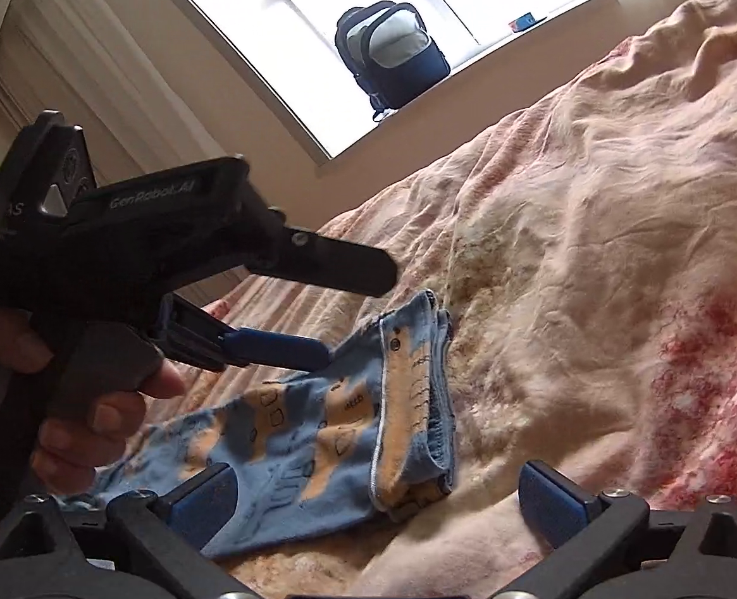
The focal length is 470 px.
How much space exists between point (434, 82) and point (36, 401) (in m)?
1.787

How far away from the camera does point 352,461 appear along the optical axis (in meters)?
0.210

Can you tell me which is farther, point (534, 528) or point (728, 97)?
point (728, 97)

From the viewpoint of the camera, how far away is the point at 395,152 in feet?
5.587

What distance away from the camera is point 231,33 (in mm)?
1647

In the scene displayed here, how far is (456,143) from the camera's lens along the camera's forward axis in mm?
1610

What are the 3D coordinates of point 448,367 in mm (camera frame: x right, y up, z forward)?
(40, -33, 230)

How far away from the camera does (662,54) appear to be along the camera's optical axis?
27.3cm

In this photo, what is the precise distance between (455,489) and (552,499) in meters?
0.066

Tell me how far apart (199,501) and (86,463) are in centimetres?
9.4

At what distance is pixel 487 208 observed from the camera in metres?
0.289

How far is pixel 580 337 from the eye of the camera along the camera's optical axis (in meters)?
0.168

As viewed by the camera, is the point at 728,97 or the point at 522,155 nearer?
the point at 728,97

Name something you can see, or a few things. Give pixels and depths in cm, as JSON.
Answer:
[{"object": "dark backpack", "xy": [393, 55], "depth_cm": 156.5}, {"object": "pink floral bedspread", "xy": [657, 247], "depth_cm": 15.9}]

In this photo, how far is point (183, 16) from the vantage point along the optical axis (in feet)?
5.234

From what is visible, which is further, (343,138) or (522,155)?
(343,138)

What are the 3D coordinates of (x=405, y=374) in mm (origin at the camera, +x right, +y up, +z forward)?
(18, -35, 222)

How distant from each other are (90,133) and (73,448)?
2.396m
